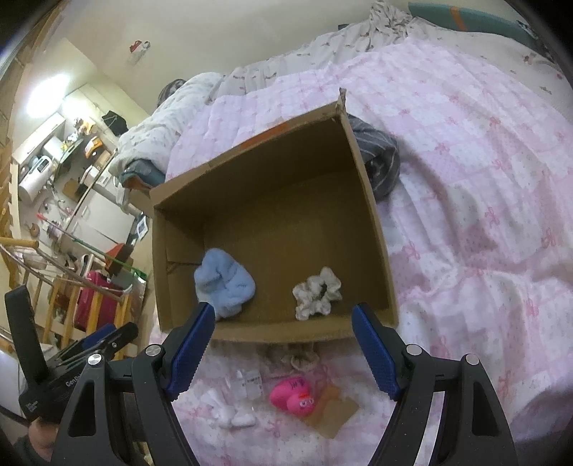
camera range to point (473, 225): 18 centimetres.
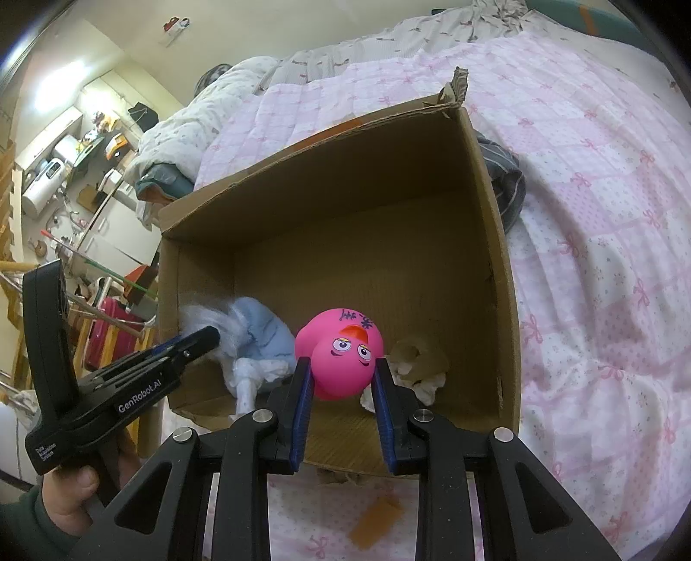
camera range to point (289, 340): 25 centimetres.
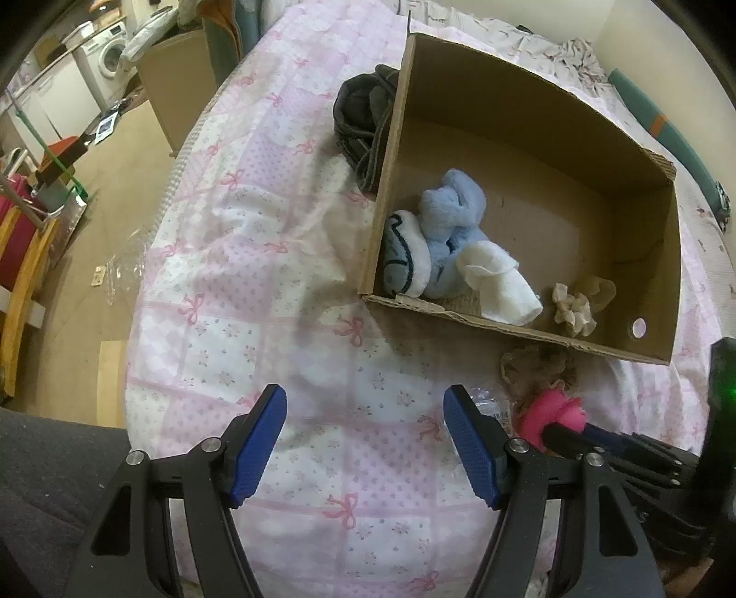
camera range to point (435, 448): 18 centimetres.
